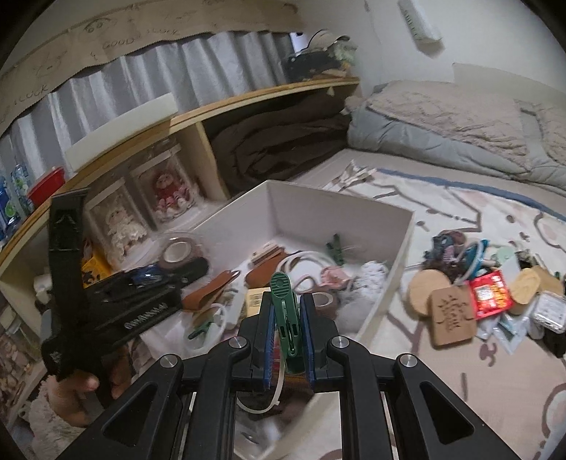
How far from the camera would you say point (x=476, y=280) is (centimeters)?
22.2 centimeters
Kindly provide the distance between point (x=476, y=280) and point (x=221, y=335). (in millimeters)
357 millimeters
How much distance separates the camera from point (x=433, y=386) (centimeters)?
4.5 centimeters
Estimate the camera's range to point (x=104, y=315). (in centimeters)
10.4 centimeters
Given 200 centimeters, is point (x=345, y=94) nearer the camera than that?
yep
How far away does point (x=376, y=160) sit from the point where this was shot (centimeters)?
73.0 centimeters
